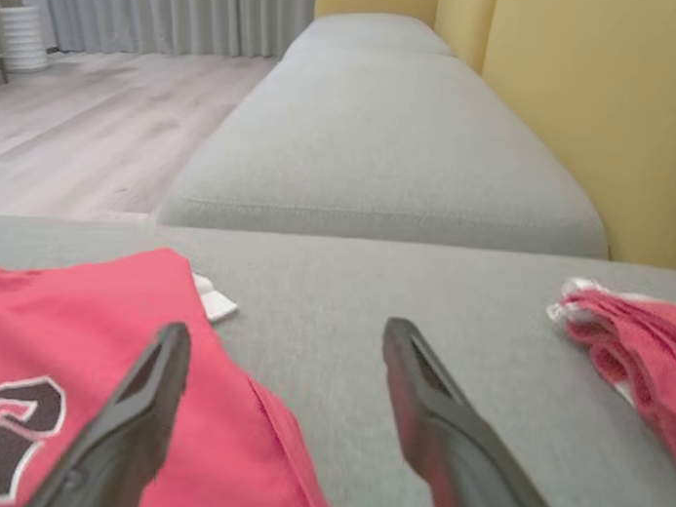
Taking point 286,364 as the reference, point 12,162 is farther away by 130.1 cm.
Taking point 309,465 as the reference, point 136,322 is farther away by 6.5 cm.
Taking point 122,470 as the reference, the grey cushion near 396,297 is farther away by 26.8 cm.
Measured from the camera, point 71,61 is 323.2 cm away.
As far as I can tell, point 61,181 is 144.3 cm from the camera.
